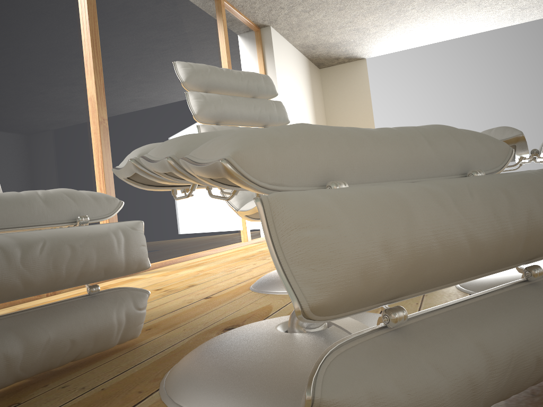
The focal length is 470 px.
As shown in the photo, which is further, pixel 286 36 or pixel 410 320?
pixel 286 36

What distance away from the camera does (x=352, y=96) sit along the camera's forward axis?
7258mm

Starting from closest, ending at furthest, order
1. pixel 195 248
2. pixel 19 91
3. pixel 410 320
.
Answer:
pixel 410 320, pixel 19 91, pixel 195 248

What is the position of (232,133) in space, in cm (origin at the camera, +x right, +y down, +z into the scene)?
(-5, -7, 56)

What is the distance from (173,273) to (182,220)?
0.89 meters

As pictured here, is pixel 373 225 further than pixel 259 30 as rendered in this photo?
No

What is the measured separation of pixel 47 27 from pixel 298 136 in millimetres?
2454

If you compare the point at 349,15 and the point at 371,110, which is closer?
the point at 349,15

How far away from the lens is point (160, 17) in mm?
3594

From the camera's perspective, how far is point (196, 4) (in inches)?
164

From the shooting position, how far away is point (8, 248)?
0.85m

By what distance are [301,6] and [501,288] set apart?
16.1 feet

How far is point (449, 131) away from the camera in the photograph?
743mm

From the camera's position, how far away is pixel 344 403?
1.35 ft

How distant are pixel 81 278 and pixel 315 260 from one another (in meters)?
0.72

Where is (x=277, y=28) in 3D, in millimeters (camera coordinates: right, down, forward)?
(66, -1918, 5594)

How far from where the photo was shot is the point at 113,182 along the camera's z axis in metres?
2.83

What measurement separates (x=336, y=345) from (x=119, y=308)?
735 mm

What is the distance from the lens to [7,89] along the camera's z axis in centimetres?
225

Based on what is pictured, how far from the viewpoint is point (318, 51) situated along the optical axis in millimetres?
6604

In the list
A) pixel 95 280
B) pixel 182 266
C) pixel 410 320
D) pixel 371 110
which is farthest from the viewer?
pixel 371 110

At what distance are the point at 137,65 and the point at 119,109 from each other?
0.43 metres

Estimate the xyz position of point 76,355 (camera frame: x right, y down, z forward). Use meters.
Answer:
(-0.40, 0.34, 0.97)
